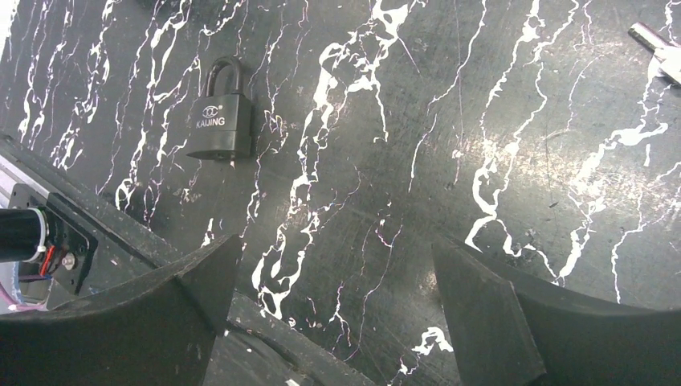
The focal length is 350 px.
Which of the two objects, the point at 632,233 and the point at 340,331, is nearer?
the point at 632,233

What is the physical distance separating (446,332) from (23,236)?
18.19 inches

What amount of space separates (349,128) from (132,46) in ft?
0.95

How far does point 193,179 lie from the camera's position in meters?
0.32

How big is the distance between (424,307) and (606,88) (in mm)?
163

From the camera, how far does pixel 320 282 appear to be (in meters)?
0.26

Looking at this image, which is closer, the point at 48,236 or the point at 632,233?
the point at 632,233

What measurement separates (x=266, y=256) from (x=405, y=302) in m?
0.12

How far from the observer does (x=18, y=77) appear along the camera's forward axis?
0.50 m

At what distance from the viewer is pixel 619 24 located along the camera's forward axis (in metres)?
0.19

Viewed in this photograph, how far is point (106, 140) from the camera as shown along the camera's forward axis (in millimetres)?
390

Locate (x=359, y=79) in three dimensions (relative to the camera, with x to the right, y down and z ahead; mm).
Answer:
(13, -86, 254)

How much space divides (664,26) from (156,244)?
1.353 ft

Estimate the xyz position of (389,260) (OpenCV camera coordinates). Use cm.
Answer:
(3.2, 4.4, 23.6)

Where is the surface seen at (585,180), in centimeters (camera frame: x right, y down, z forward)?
(13.4, -0.9, 19.0)

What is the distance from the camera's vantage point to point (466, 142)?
8.61 inches

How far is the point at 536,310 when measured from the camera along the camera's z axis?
7.1 centimetres

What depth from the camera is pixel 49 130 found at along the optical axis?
44.8 cm

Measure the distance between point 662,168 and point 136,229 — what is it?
1.385 feet

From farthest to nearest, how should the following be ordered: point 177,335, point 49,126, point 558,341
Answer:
point 49,126 > point 177,335 > point 558,341

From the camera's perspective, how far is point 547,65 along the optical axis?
20.1cm

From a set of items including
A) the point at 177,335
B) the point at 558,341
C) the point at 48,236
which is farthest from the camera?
the point at 48,236

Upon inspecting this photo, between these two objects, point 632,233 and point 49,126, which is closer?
point 632,233
